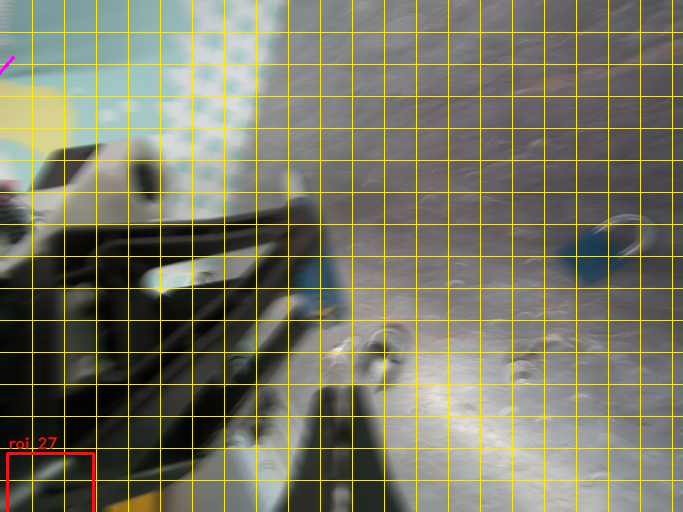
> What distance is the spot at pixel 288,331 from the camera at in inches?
About 4.8 in.
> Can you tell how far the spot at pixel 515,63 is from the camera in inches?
About 8.7 in.
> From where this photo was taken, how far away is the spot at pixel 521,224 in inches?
About 8.1 in.
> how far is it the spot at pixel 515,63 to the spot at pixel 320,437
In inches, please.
About 10.8 in.
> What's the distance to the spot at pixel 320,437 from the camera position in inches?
About 2.8 in.
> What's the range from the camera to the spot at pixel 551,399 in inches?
About 7.2 in.
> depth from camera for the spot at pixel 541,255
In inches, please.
About 7.6 in.
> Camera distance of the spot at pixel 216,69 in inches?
About 22.8 in.
